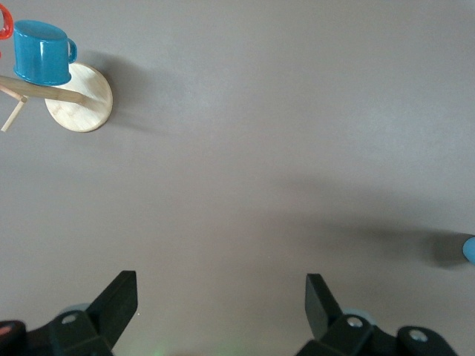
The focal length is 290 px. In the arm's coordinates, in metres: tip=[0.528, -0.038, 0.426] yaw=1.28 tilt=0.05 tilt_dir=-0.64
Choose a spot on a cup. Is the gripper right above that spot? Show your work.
Cup: at (45, 52)
Spot straight below the gripper: (238, 182)
Gap right in the picture: about -0.272 m
Gap up in the picture: about 0.216 m
Picture right, in the arm's axes = (cos(yaw), sin(yaw)) = (cos(1.28), sin(1.28)) = (0.287, 0.958)
Picture up, in the arm's axes = (-sin(yaw), cos(yaw)) = (-0.958, 0.287)
Move = gap right * picture right + gap up * picture up = -0.272 * (0.287, 0.958) + 0.216 * (-0.958, 0.287) = (-0.285, -0.199) m
Goal = tip + move = (0.528, -0.038) + (-0.285, -0.199) = (0.243, -0.237) m
Length of the move = sqrt((-0.285)^2 + (-0.199)^2) = 0.348 m
Lined up (within 0.02 m)? 0.348 >= 0.02, so no
